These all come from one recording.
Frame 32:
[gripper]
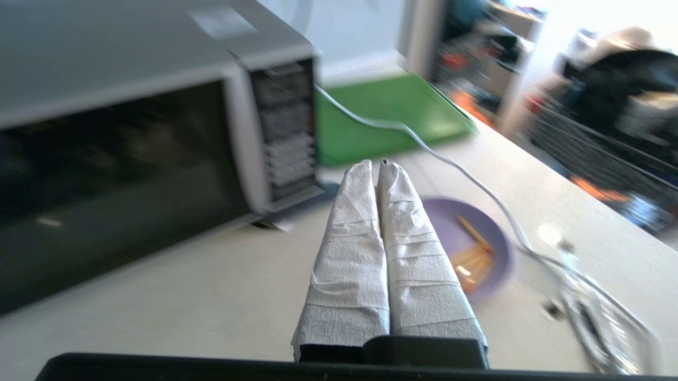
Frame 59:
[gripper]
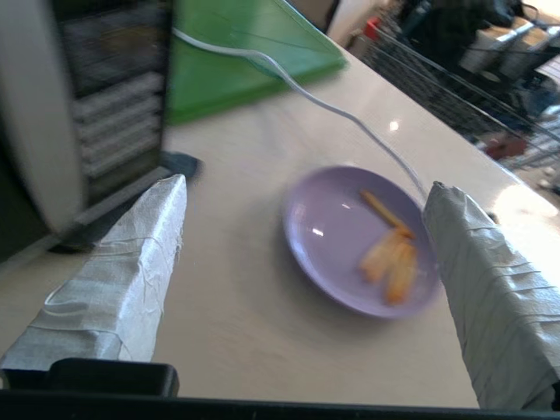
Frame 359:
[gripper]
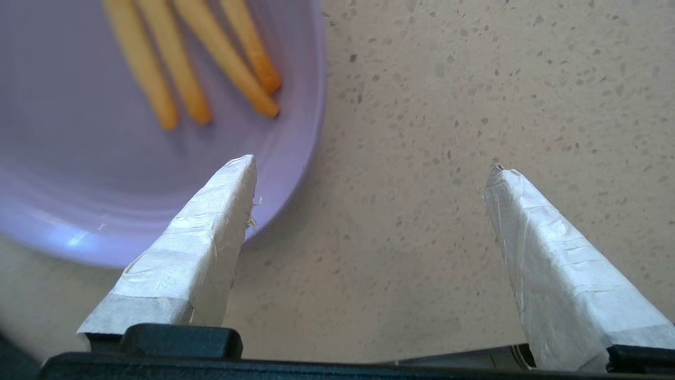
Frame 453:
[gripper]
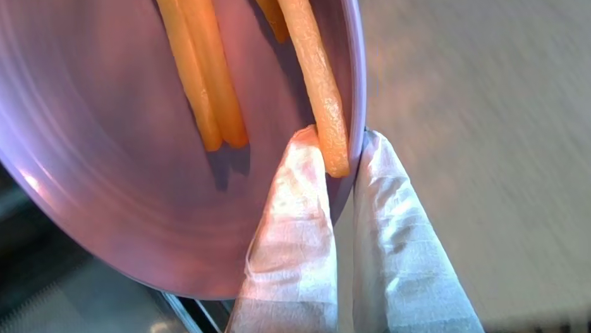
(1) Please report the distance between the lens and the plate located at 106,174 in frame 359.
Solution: 17.2 centimeters.
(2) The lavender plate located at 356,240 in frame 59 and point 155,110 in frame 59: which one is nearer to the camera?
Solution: Point 155,110 in frame 59.
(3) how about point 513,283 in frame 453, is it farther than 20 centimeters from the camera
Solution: Yes.
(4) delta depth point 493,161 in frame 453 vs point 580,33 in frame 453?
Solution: 4.3 centimeters.
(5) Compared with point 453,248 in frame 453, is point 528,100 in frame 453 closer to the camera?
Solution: Yes.
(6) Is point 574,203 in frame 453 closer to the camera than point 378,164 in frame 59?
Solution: Yes.
